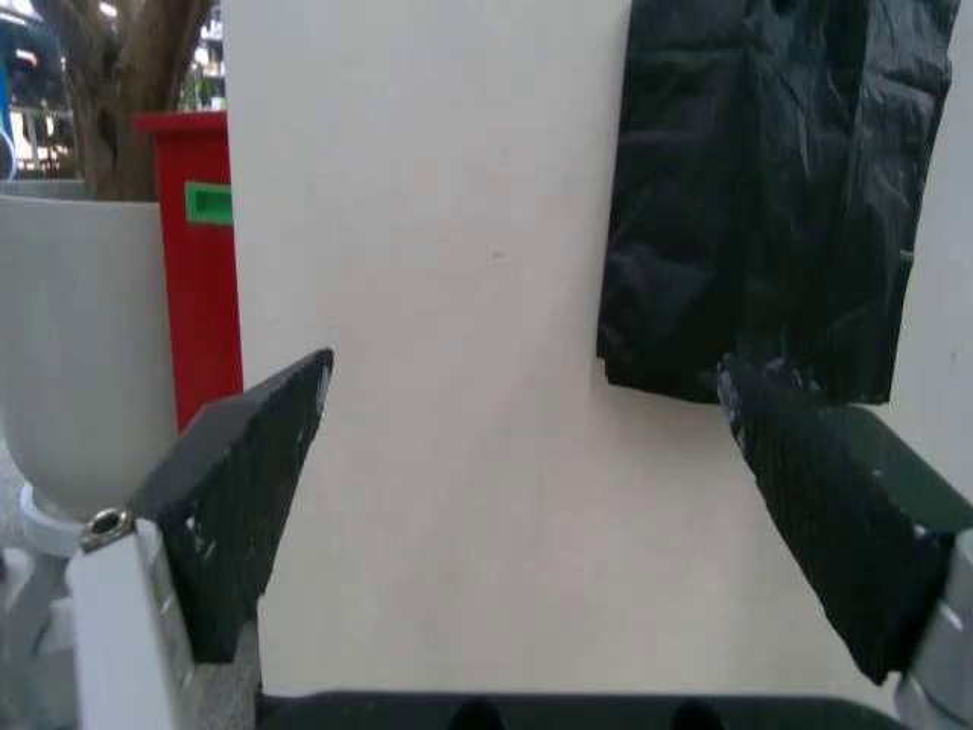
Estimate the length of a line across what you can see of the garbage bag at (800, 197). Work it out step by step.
Actual size ≈ 28.0 cm
Edge pixels: (616, 178), (919, 210)
Apparent size = √((919 − 616)² + (210 − 178)²) = 305 px
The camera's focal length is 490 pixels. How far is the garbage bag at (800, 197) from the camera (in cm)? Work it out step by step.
Distance from the camera = focal length × actual size ÷ apparent size = 490 × 28.0 ÷ 305 = 45.0 cm
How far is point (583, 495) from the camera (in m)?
0.559
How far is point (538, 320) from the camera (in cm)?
52.1
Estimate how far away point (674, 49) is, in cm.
44.1
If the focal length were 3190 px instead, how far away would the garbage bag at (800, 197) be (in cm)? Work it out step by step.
Distance from the camera = focal length × actual size ÷ apparent size = 3190 × 28.0 ÷ 305 = 292.9 cm
